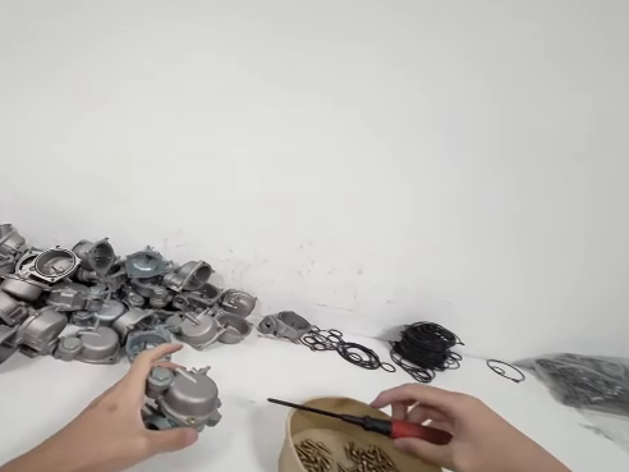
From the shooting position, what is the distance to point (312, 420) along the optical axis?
1.625 ft

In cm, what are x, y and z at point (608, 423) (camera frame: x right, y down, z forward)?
(40.5, 35.1, 75.7)

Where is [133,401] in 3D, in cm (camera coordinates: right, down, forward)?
(-15.6, 18.5, 33.4)

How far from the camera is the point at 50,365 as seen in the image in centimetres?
42.6

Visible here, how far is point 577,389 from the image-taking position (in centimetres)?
77.8

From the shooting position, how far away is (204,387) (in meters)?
0.389

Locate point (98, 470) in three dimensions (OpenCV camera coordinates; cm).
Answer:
(-15.7, 22.1, 28.1)

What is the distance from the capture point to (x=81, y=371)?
17.36 inches

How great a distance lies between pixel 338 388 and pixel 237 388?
143 mm

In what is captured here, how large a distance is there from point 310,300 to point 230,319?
0.488 feet

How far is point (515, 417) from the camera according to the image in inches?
26.74

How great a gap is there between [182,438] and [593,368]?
28.28 inches

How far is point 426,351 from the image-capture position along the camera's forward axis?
0.717 m

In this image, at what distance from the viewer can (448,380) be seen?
0.708 meters

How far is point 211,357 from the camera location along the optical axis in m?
0.553
